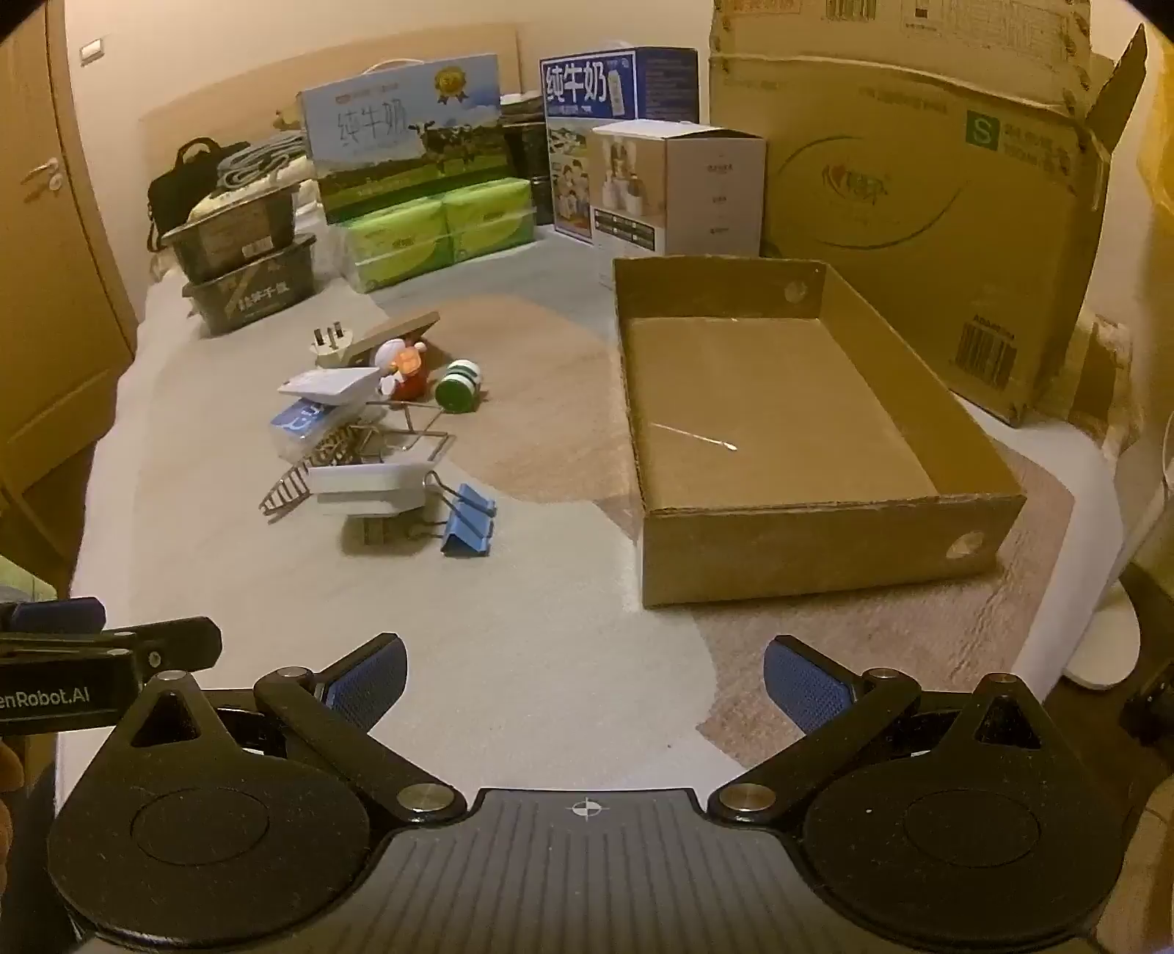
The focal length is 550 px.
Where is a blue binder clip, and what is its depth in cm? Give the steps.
Position in the image: (467, 534)
Opposite edges: (465, 555), (472, 488)
Span in the image = sqrt((472 - 465)^2 + (555 - 488)^2) = 67 px
True span ≈ 4.1 cm
Depth = focal length * true span / span in the image = 550 * 4.1 / 67 = 33.7 cm
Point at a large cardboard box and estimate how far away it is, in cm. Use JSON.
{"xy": [805, 455], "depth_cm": 34.9}
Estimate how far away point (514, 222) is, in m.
0.677
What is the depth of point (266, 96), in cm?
108.6
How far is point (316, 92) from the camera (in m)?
0.472
